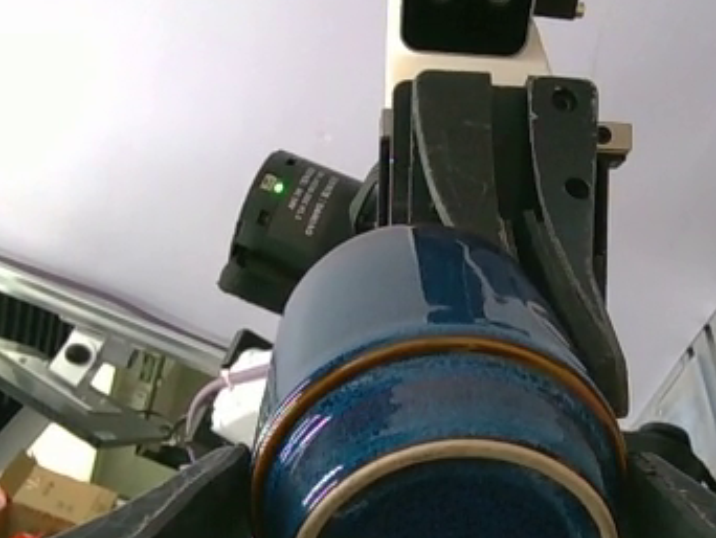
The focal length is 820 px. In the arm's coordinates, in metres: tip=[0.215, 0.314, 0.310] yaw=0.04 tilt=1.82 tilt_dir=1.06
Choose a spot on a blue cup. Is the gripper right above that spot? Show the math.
Blue cup: at (440, 446)
Spot straight below the gripper: (431, 466)
Error right in the image ≈ 0.017 m
Error up in the image ≈ -0.037 m, after correcting for the viewing angle (in raw pixels, the point is above the landing spot)
Image right, in the arm's axes = (cos(yaw), sin(yaw)) = (cos(0.04), sin(0.04)) = (0.999, 0.040)
Image up, in the arm's axes = (-sin(yaw), cos(yaw)) = (-0.040, 0.999)
Move = error right × image right + error up × image up = 0.017 × (0.999, 0.040) + (-0.037) × (-0.040, 0.999) = (0.018, -0.036) m
New position = tip + move = (0.215, 0.314) + (0.018, -0.036) = (0.233, 0.278) m
Distance to move = √(0.018² + (-0.036)²) = 0.040 m
Lined up (within 0.02 m)? 0.040 ≥ 0.02, so no
